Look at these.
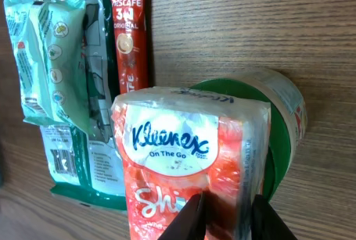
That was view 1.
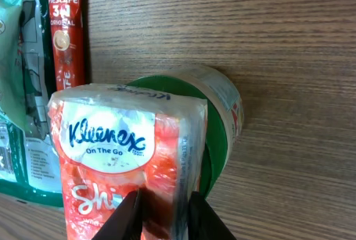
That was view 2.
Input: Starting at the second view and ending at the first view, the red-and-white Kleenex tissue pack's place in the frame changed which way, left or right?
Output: Right
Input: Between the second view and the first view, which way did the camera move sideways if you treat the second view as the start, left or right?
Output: Left
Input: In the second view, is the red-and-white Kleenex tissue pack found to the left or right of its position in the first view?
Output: Left
